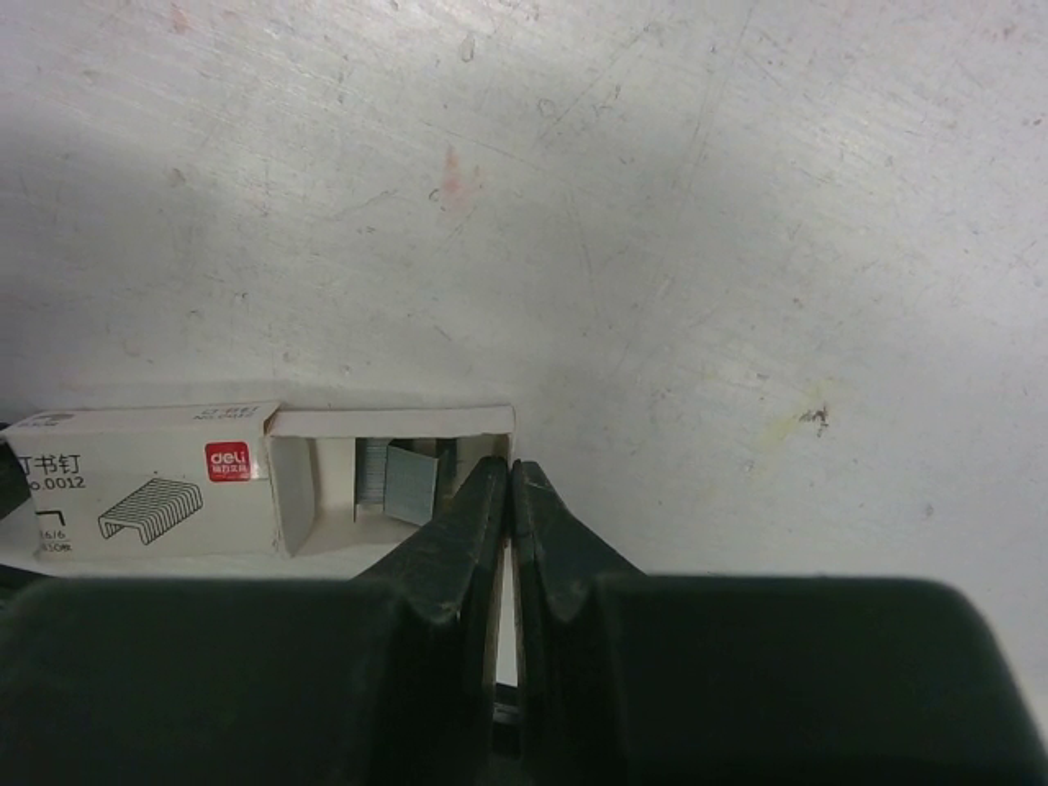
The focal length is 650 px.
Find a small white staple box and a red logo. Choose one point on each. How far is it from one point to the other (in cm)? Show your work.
Small white staple box: at (172, 482), depth ≈ 13.2 cm
Red logo: at (226, 457), depth ≈ 13.1 cm
Offset across the image ≈ 1.3 cm
Depth offset = 13.2 − 13.1 = 0.1 cm
Total distance = √(offset across the image² + depth offset²) = √(1.3² + 0.1²) = 1.3 cm
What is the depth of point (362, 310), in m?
0.135
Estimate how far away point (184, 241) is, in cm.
12.7
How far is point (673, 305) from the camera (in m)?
0.140
